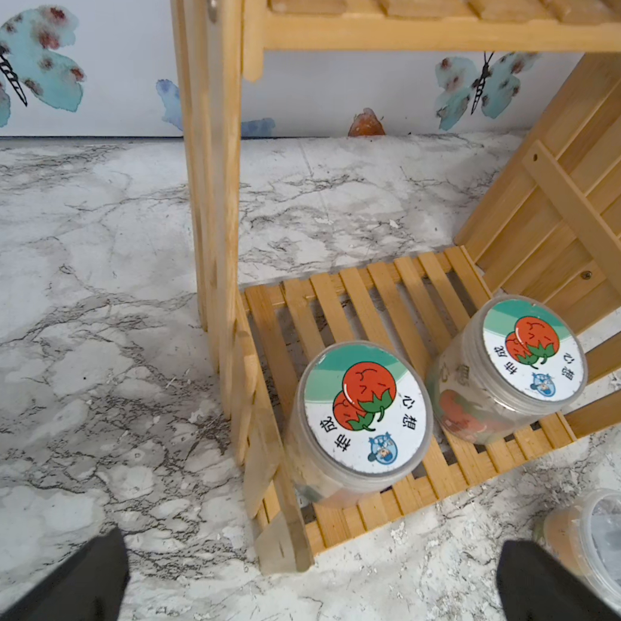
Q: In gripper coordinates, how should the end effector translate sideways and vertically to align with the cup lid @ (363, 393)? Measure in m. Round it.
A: The sideways and vertical offset from the gripper's axis to the cup lid @ (363, 393) is 0.03 m to the right and 0.05 m down.
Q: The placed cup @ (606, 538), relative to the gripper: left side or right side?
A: right
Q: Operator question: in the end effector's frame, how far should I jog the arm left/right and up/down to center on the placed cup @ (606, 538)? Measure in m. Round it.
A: It's 0.21 m to the right and 0.16 m down in the gripper's frame.
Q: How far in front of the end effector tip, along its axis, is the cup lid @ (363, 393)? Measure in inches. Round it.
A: 5 in more.
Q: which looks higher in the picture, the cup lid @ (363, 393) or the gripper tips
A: In the picture, the cup lid @ (363, 393) appears higher than the gripper tips.
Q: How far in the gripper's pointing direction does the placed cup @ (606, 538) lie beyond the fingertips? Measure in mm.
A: 125 mm ahead.
